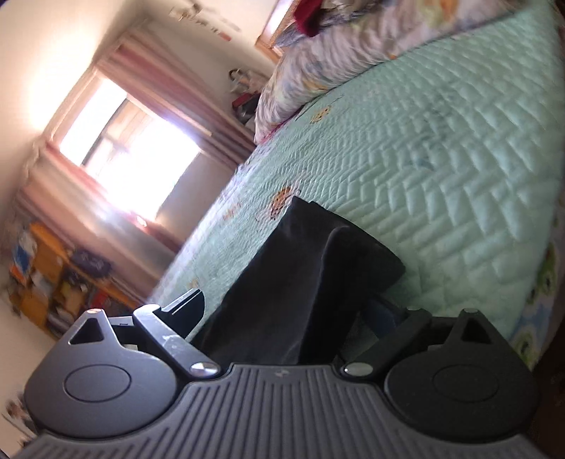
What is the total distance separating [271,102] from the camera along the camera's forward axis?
1.24m

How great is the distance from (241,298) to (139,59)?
3003 mm

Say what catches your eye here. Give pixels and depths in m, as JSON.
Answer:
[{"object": "bedspread", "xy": [441, 159], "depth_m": 0.173}]

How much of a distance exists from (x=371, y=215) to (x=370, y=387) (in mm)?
182

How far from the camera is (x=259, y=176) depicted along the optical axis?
819 mm

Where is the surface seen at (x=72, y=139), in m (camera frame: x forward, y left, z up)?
(2.104, 2.313, 1.013)

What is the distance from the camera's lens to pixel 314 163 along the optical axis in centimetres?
44.1

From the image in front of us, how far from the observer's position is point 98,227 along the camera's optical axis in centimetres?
219.9

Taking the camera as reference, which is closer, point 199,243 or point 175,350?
point 175,350

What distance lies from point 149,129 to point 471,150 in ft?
9.53

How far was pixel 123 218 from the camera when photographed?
2293mm

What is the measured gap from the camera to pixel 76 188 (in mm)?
2097

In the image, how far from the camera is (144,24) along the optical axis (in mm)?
2052

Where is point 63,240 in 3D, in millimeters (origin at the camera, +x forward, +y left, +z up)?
(2030, 2238, -102)

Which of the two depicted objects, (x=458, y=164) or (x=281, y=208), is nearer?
(x=458, y=164)

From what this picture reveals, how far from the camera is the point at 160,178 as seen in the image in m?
2.48

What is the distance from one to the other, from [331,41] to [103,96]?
2.84 m

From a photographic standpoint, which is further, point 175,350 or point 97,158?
point 97,158
